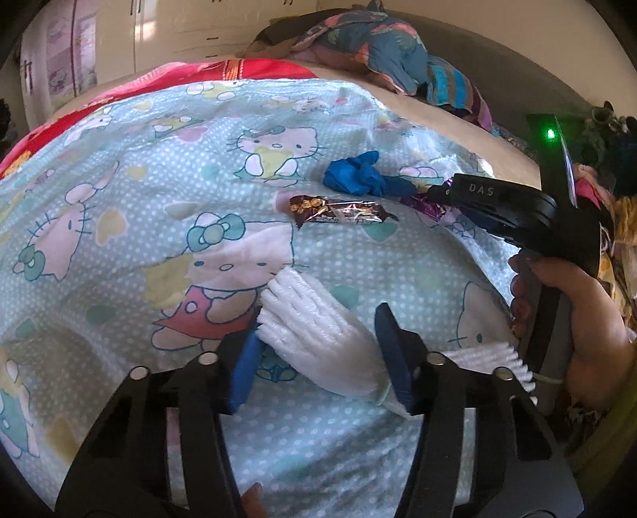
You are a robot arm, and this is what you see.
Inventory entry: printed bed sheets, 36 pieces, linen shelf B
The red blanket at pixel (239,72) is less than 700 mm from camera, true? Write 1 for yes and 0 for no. 1
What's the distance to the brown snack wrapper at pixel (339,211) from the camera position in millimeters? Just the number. 177
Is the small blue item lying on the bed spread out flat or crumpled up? crumpled up
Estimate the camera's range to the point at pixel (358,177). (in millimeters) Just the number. 212
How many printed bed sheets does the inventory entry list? 36 pieces
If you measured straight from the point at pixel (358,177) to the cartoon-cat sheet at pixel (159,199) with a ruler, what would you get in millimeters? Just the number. 168
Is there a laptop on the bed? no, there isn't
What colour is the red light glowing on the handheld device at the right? green
